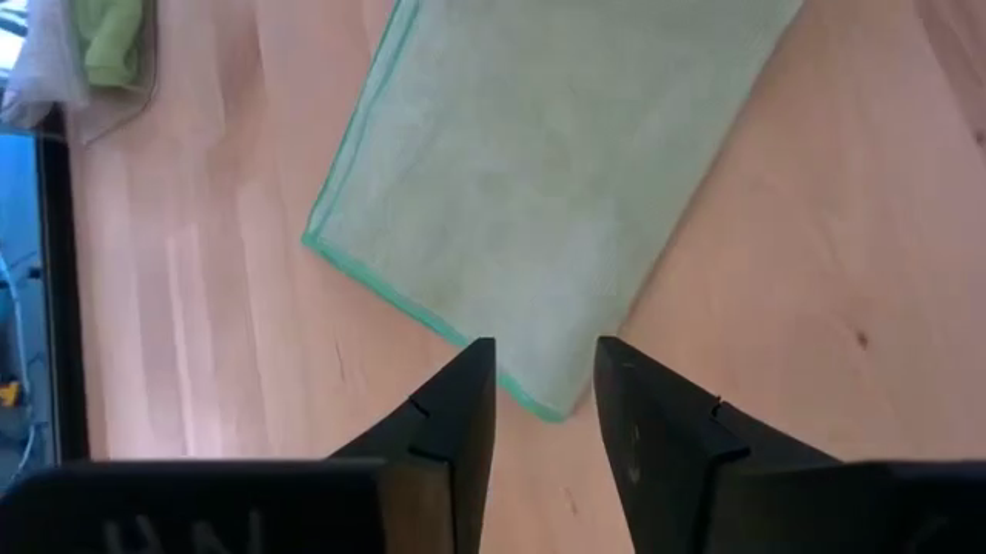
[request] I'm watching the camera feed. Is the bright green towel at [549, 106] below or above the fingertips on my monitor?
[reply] In the picture, the bright green towel at [549, 106] is above the fingertips.
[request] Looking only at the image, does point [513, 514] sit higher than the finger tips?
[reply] No.
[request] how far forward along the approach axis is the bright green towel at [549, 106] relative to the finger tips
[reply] Roughly 160 mm ahead of the tips.
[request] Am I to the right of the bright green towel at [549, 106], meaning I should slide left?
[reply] No
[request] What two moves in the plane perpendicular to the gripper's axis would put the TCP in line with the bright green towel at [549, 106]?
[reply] The gripper should go 14 mm right and 53 mm up.
